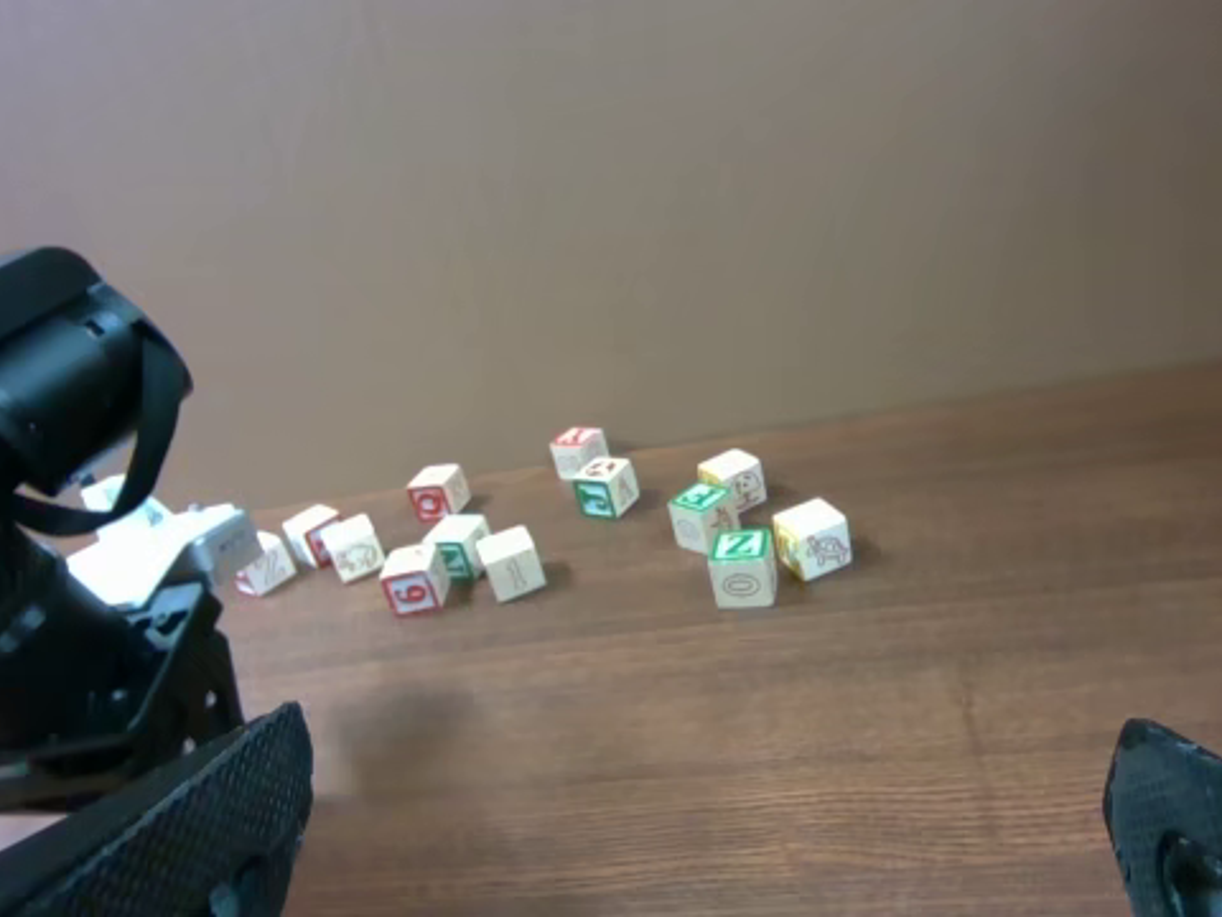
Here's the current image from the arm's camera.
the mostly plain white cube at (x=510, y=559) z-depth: 47.7 centimeters
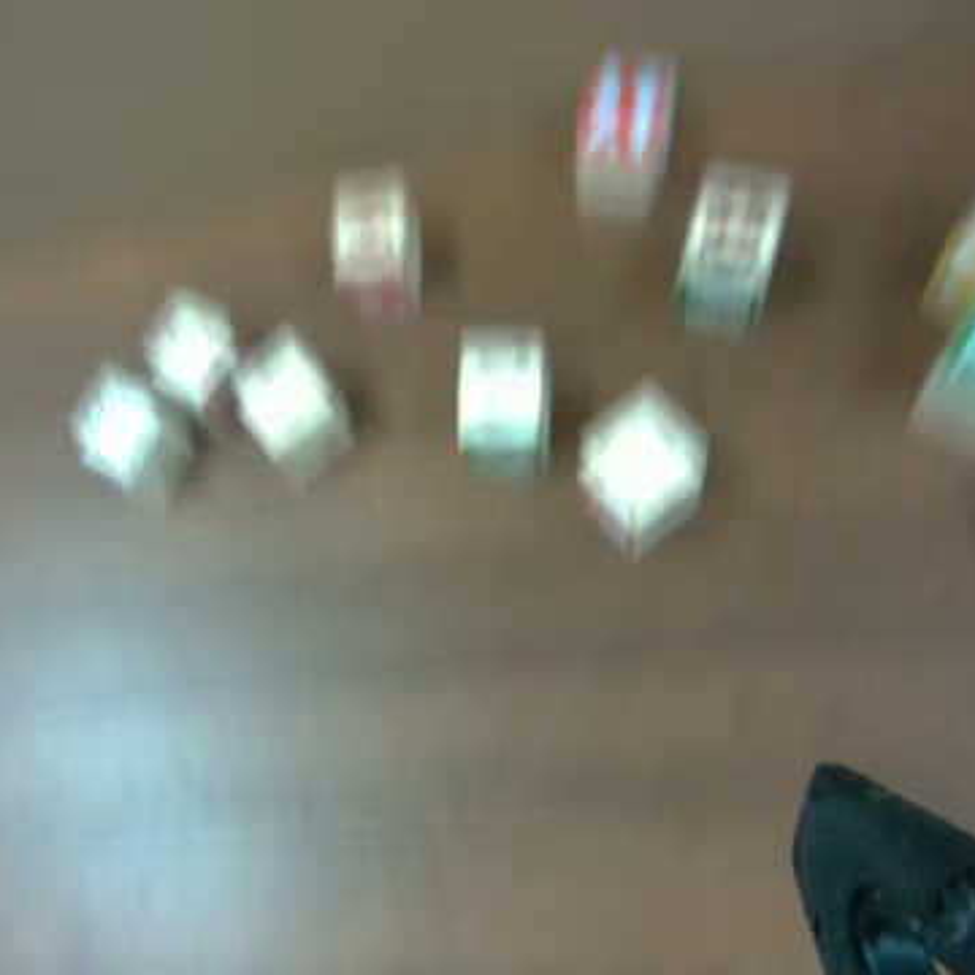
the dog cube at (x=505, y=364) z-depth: 31.6 centimeters
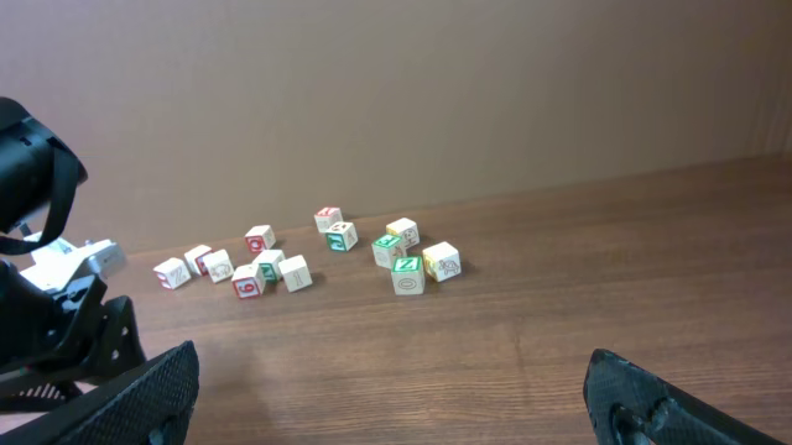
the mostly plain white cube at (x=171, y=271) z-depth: 53.8 centimeters
